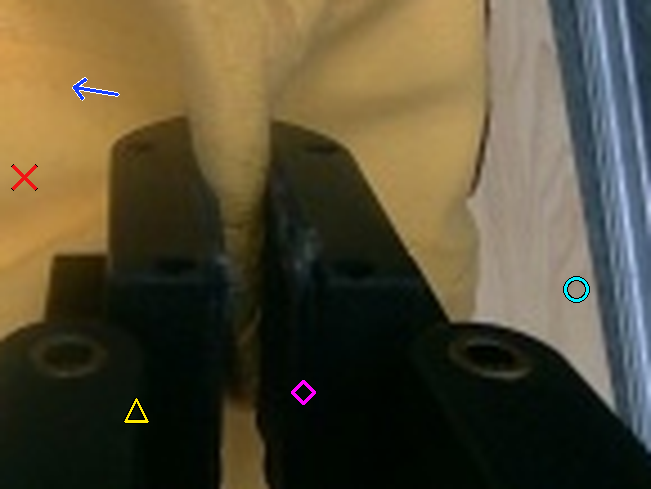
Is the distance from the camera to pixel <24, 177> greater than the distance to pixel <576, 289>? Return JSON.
{"answer": false}
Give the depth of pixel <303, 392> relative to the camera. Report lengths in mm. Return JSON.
{"answer_mm": 83}
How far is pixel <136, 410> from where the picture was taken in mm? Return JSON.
{"answer_mm": 66}
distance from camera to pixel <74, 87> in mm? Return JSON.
{"answer_mm": 129}
